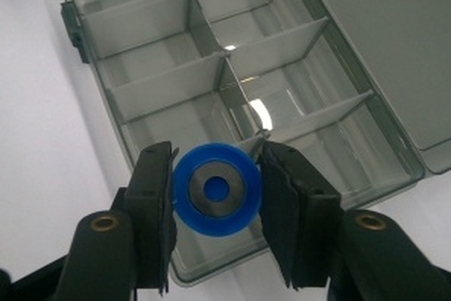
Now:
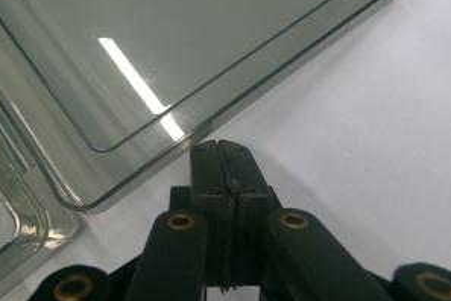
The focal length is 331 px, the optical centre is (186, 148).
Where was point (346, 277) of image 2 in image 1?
on the gripper
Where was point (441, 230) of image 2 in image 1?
out of view
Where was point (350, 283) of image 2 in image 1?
on the gripper
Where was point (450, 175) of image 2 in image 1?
out of view
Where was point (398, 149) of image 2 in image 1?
out of view
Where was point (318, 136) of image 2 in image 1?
out of view
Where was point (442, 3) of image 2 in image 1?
out of view
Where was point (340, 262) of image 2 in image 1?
on the gripper
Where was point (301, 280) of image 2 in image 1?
on the gripper
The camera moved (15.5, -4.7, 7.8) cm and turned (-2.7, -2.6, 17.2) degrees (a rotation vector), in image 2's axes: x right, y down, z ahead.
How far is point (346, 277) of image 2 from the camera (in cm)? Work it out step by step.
Match in image 1: it moves with the camera, so can't triangulate
Estimated depth ≈ 5.7 cm
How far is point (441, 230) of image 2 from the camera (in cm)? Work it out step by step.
Match in image 1: out of view, so can't triangulate
Estimated depth ≈ 10.1 cm
